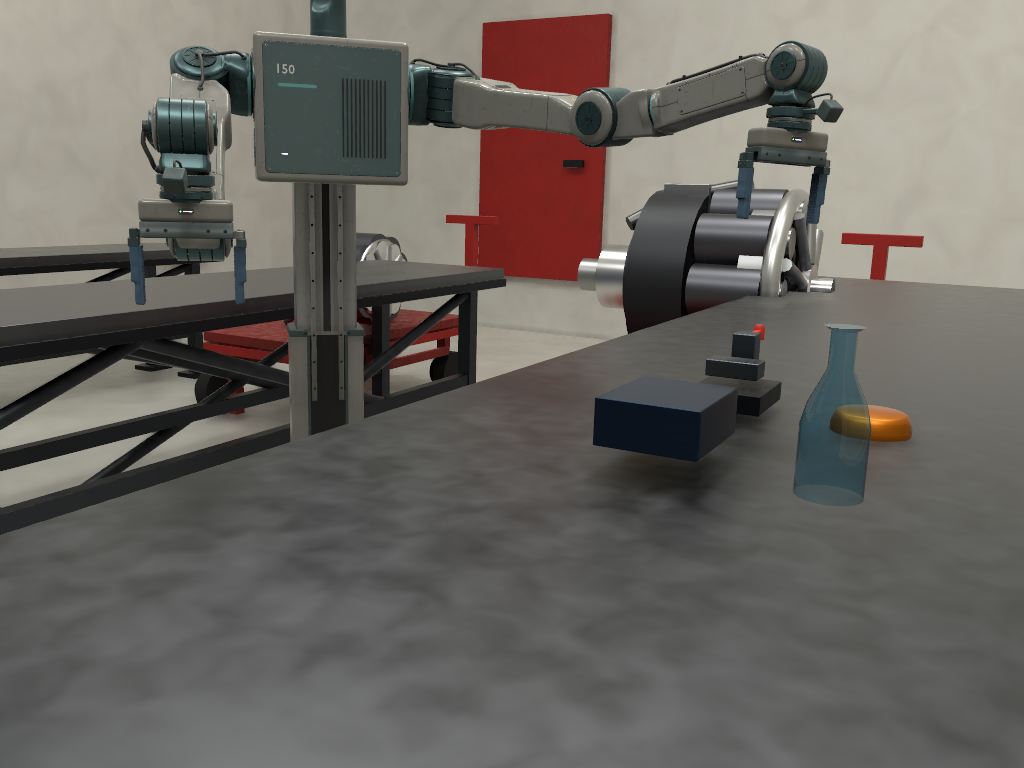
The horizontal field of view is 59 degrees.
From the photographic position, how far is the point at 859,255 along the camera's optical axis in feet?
22.52

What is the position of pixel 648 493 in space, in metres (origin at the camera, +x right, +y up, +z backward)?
(0.152, -0.122, -1.011)

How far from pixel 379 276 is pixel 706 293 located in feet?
4.79

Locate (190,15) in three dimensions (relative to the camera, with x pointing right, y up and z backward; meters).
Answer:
(-2.597, 2.976, -7.318)

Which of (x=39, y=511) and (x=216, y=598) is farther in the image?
(x=39, y=511)

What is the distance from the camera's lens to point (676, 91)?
1450 millimetres

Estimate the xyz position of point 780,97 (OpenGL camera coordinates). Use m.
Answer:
(0.390, 0.416, -1.317)

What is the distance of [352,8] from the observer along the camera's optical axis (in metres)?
8.68

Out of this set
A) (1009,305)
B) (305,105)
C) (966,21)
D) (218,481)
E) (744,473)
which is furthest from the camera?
(966,21)

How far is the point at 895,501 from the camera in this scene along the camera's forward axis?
1007 millimetres

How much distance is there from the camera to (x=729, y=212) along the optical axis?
3.39m

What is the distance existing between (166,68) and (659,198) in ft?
17.25

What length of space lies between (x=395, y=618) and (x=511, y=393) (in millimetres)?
826

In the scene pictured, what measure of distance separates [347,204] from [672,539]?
4.335 feet

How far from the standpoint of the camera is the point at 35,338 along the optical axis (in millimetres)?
2389

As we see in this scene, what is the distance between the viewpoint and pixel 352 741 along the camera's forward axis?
54.0 cm

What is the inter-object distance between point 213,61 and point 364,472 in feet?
3.28

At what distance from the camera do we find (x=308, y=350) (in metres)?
2.00

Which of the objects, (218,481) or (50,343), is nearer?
(218,481)

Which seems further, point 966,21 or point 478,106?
point 966,21

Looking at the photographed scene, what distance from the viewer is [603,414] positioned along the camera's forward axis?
42.30 inches

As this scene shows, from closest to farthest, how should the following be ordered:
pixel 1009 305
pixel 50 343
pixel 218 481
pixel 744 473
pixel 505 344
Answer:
pixel 218 481 < pixel 744 473 < pixel 50 343 < pixel 1009 305 < pixel 505 344

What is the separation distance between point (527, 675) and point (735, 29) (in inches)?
285.64
